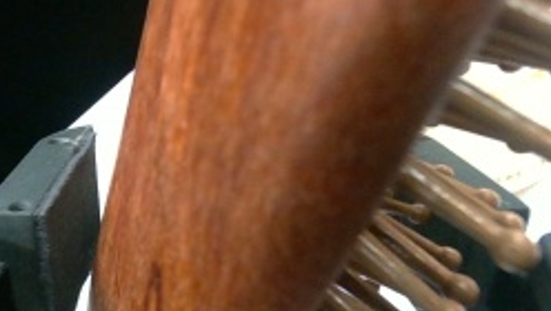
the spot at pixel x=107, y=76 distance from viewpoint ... 1272 millimeters
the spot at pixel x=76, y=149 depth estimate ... 89 millimeters
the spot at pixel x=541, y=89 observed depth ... 315 millimeters
